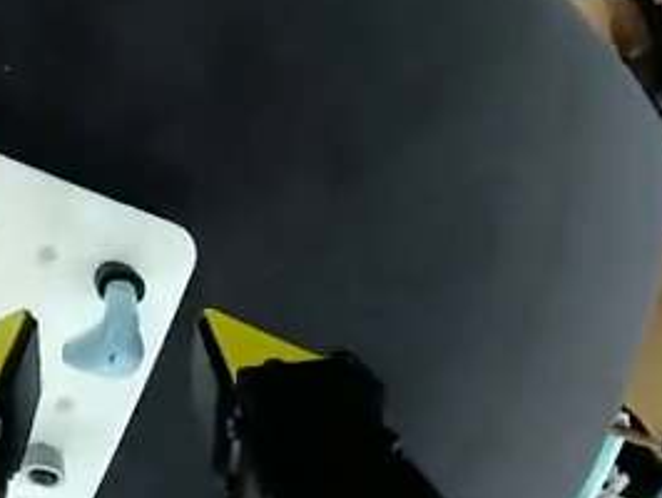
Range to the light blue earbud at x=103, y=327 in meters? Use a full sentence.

The camera depth at the light blue earbud at x=103, y=327 is 0.105 m.

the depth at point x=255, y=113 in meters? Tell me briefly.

Measured from the camera, point x=255, y=113 is 0.153 m away.

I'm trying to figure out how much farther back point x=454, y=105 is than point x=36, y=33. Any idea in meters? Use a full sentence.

Along the optical axis, point x=454, y=105 is offset behind point x=36, y=33 by 0.081 m.

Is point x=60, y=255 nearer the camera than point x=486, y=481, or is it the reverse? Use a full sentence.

In this photo, of point x=60, y=255 and point x=486, y=481, the one closer to the camera is point x=60, y=255.

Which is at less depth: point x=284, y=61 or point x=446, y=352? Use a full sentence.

Out of point x=284, y=61 and point x=446, y=352, closest to the camera is point x=284, y=61.

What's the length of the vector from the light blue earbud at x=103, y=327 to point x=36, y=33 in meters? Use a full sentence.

The real-world distance between the light blue earbud at x=103, y=327 and point x=36, y=33 is approximately 0.082 m.

